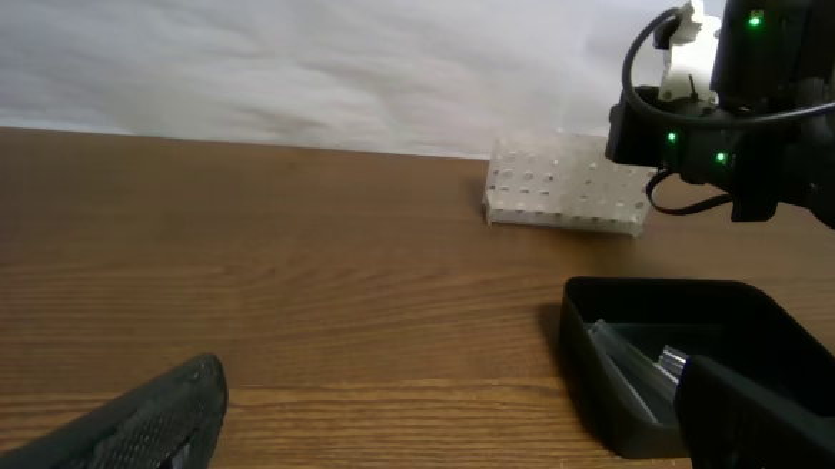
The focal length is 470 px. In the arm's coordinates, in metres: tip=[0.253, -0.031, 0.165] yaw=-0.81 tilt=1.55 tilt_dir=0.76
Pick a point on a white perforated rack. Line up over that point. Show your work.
White perforated rack: pixel (558, 188)
Going straight down, the gripper lands: below the picture
Error right in the picture ≈ 0.108 m
Error up in the picture ≈ 0.383 m
Picture right, in the arm's axes = (cos(yaw), sin(yaw)) = (cos(-0.81), sin(-0.81)) = (0.689, -0.724)
Picture up, in the arm's axes = (-sin(yaw), cos(yaw)) = (0.724, 0.689)
Move = error right · picture right + error up · picture up = 0.108 · (0.689, -0.724) + 0.383 · (0.724, 0.689) = (0.352, 0.186) m
New position = tip + move = (0.253, -0.031) + (0.352, 0.186) = (0.605, 0.155) m
Length of the move = √(0.352² + 0.186²) = 0.398 m
Lined up before the move (within 0.02 m)? 0.398 ≥ 0.02, so no
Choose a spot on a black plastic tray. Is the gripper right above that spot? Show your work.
Black plastic tray: pixel (754, 339)
Going straight down, the gripper lands: below the picture
Error right in the picture ≈ 0.267 m
Error up in the picture ≈ 0.239 m
Picture right, in the arm's axes = (cos(yaw), sin(yaw)) = (cos(-0.81), sin(-0.81)) = (0.689, -0.724)
Picture up, in the arm's axes = (-sin(yaw), cos(yaw)) = (0.724, 0.689)
Move = error right · picture right + error up · picture up = 0.267 · (0.689, -0.724) + 0.239 · (0.724, 0.689) = (0.357, -0.029) m
New position = tip + move = (0.253, -0.031) + (0.357, -0.029) = (0.610, -0.060) m
Length of the move = √(0.357² + (-0.029)²) = 0.358 m
Lined up (within 0.02 m)? 0.358 ≥ 0.02, so no
